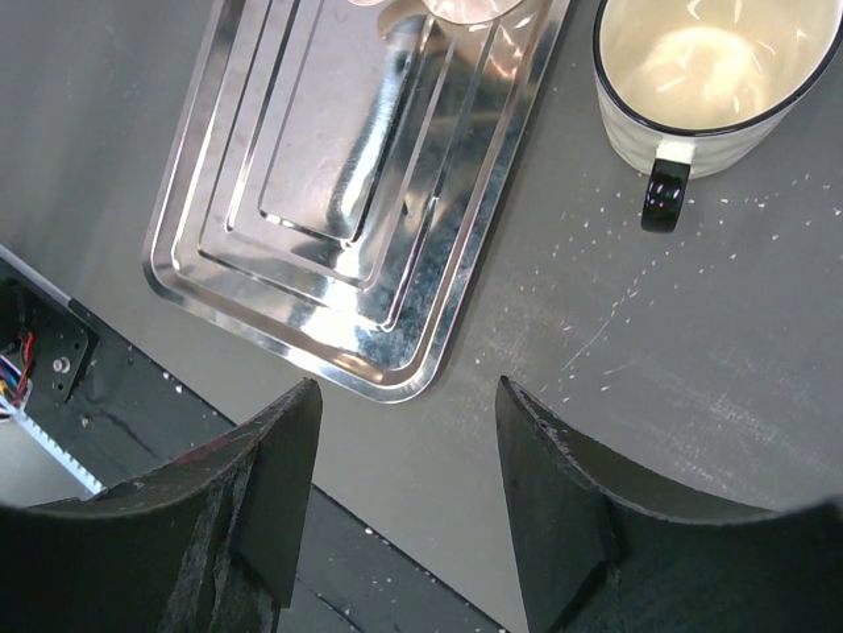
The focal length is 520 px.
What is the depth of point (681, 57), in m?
0.28
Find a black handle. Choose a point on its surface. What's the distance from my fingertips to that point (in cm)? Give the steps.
Where the fingertips would meet: at (408, 391), depth ≈ 14.9 cm
Black handle: at (668, 178), depth ≈ 21.4 cm
Ahead = object depth - fingertip depth = 21.4 - 14.9 = 6.5 cm
Right of the fingertips ≈ 10.7 cm
Down from the fingertips ≈ -8.0 cm
Total distance = √(ahead² + right² + down²) = √(6.5² + 10.7² + (-8.0)²) = 14.9 cm
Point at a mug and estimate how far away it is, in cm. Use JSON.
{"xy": [701, 75], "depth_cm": 27.5}
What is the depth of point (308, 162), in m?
0.36
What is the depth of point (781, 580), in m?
0.04
